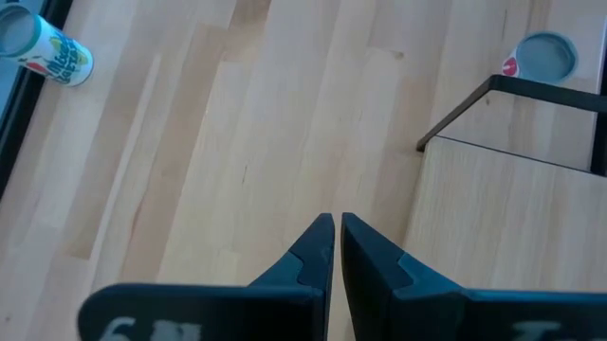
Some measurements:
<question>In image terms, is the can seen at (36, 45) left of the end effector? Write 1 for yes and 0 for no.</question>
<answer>1</answer>
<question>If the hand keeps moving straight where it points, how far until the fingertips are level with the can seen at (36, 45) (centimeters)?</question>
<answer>28.1 cm</answer>
